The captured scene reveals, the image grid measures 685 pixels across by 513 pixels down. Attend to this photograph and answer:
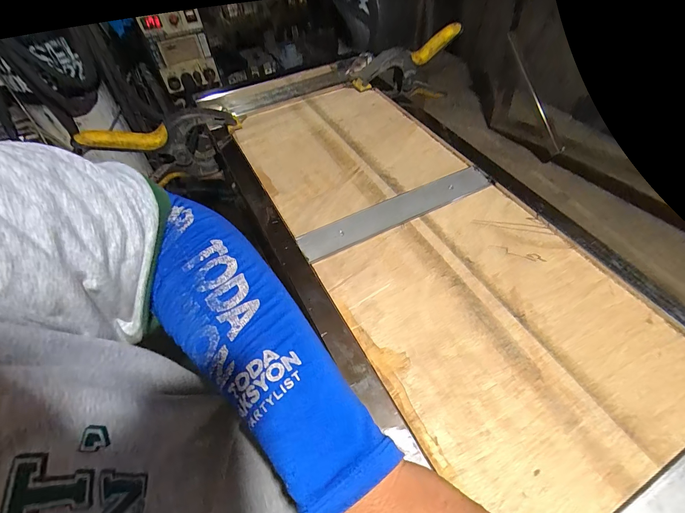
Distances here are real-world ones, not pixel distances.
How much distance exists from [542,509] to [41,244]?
0.340 meters

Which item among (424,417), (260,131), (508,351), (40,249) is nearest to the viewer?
(40,249)

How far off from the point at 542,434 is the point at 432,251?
0.183m

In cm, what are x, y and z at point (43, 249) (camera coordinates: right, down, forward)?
(-15.5, -0.4, 17.2)

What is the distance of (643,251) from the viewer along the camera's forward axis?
0.806 meters

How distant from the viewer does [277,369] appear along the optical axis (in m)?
0.218

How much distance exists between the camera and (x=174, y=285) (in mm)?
232

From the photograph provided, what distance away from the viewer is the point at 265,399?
0.213m

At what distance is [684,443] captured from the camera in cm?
23.8

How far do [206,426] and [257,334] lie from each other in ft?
0.332

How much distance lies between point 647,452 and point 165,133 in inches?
22.84

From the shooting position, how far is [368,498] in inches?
7.24

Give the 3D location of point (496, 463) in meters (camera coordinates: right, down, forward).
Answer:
(0.111, 0.148, 0.237)

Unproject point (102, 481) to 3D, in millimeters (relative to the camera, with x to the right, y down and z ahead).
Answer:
(-114, 107, 158)

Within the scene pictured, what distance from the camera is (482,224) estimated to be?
1.234 ft

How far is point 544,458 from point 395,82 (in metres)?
0.652

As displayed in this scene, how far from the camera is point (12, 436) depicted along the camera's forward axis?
0.131 metres

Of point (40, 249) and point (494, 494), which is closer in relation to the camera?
point (40, 249)

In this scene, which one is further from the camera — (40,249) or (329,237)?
(329,237)

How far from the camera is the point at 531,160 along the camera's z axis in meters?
1.039

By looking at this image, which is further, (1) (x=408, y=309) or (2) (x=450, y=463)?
(1) (x=408, y=309)

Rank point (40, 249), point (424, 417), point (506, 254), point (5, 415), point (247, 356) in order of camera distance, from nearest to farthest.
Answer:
point (5, 415), point (40, 249), point (247, 356), point (424, 417), point (506, 254)

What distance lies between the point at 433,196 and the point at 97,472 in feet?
1.241
